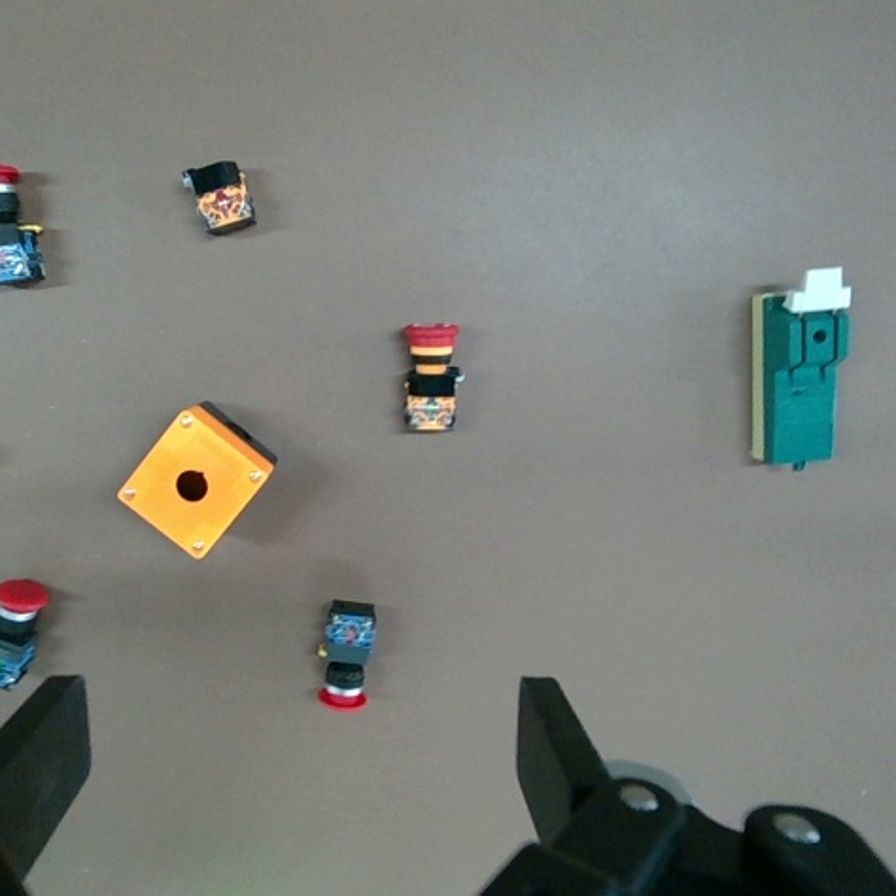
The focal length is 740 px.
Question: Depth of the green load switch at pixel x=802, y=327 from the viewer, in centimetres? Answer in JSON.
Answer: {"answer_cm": 48.6}

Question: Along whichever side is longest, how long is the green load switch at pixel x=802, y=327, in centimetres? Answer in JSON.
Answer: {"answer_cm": 12.8}

